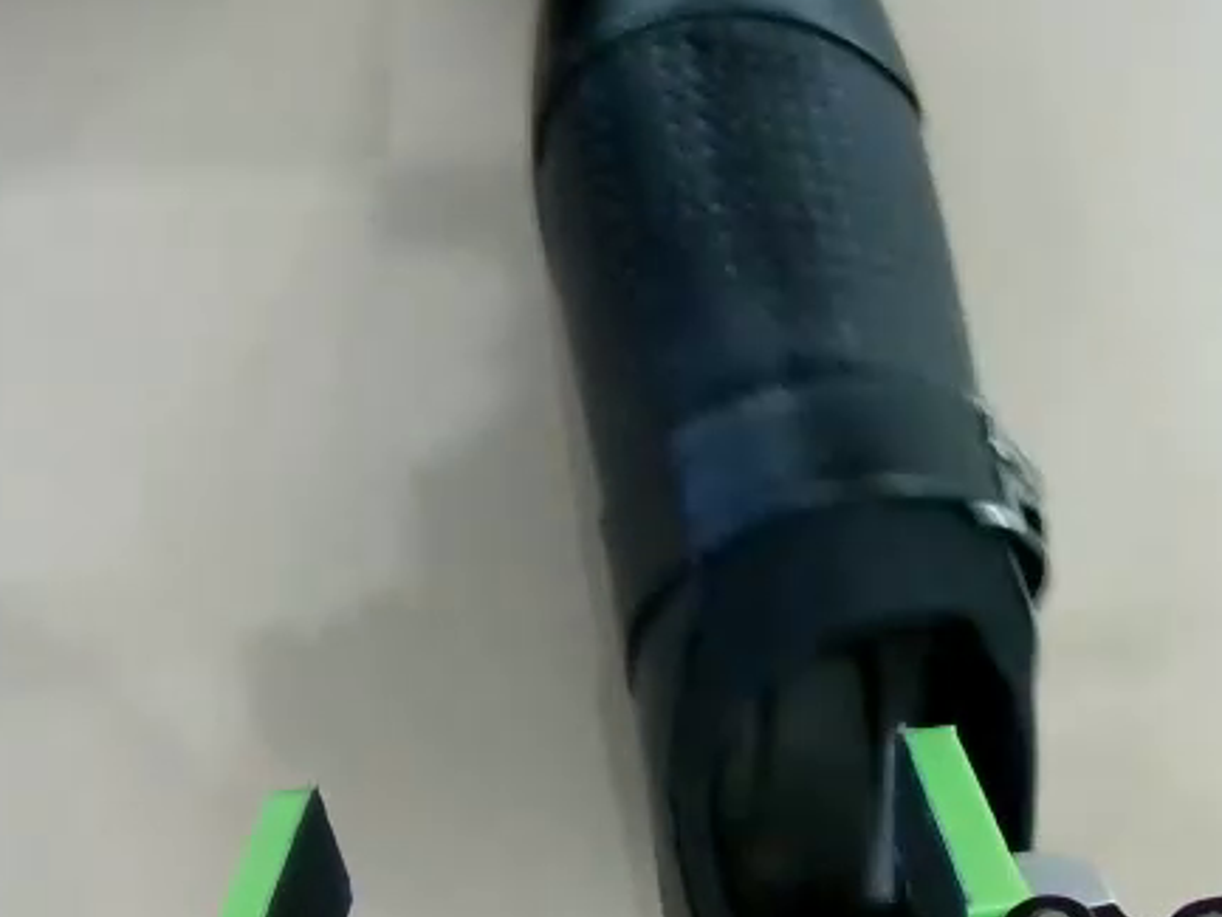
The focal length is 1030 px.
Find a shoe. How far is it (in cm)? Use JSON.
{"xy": [774, 337], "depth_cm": 16.0}
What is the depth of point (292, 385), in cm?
21.9
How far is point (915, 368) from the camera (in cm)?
16.1
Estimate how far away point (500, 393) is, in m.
0.23
